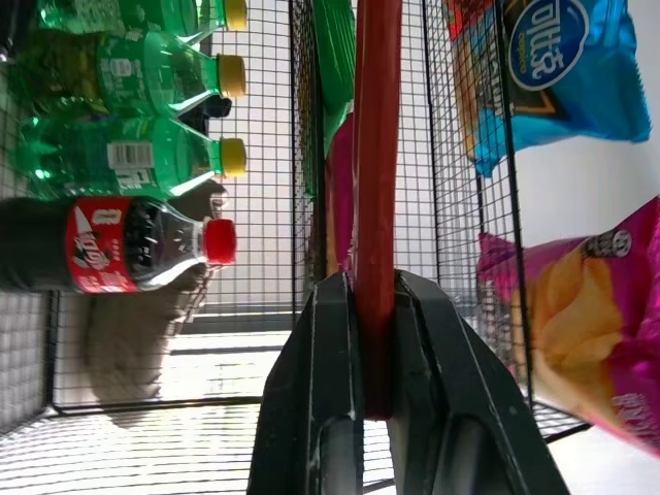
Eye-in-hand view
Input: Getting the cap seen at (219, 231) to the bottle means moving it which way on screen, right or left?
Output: left
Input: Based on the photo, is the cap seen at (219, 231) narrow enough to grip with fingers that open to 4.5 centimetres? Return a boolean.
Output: true
